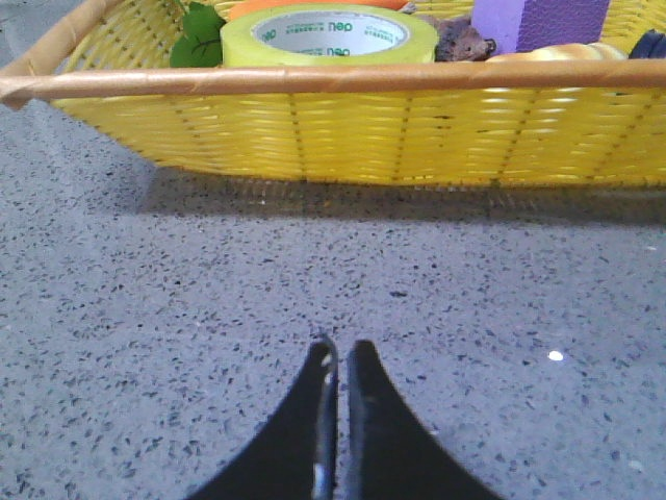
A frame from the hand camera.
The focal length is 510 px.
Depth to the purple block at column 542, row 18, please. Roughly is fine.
About 0.30 m.
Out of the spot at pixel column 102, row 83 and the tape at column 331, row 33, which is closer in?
The spot at pixel column 102, row 83.
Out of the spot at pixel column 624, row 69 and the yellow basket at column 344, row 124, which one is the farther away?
The yellow basket at column 344, row 124.
